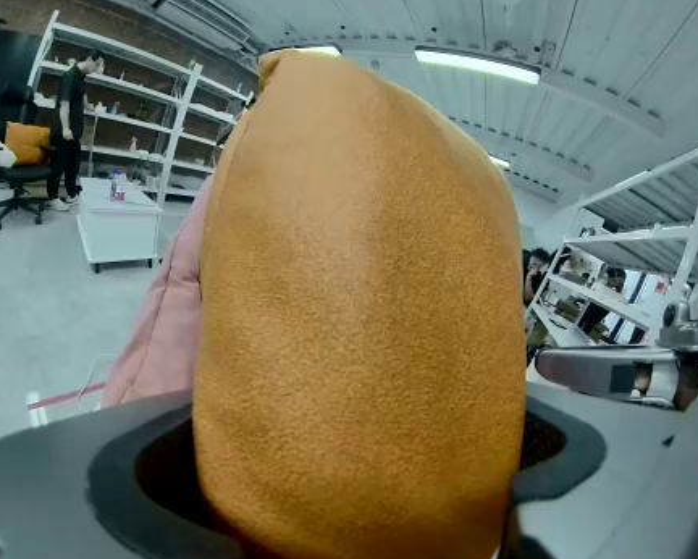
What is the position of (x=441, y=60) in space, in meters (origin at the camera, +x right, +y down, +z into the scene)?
(0.850, -2.037, 1.687)

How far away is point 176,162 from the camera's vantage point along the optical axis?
9.448 ft

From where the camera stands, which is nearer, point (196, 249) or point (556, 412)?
point (556, 412)

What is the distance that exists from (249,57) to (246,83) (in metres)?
0.47

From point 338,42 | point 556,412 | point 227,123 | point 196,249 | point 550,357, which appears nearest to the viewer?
point 556,412

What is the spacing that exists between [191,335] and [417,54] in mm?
2770

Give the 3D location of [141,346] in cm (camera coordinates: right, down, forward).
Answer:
(-34.5, 11.4, 33.2)

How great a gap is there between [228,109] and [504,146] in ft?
15.32

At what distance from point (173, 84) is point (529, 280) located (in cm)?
535.4

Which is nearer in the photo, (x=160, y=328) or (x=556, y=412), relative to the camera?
(x=556, y=412)

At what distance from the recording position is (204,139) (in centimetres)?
311.1

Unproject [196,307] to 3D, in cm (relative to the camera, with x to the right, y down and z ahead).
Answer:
(-31.8, 6.1, 46.3)

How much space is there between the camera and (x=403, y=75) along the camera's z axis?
278.1 cm

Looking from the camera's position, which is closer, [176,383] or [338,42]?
[176,383]

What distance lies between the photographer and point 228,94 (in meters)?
3.06

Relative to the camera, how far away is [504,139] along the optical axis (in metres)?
3.25

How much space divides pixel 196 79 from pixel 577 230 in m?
7.01

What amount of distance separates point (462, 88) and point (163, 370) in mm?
3903

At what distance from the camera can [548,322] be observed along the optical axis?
1.67 m

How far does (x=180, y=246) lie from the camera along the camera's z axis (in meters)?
0.47

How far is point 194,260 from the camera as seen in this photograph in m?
0.49

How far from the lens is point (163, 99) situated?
227.8cm

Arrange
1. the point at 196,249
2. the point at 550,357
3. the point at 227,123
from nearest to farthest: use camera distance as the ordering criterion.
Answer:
1. the point at 550,357
2. the point at 196,249
3. the point at 227,123
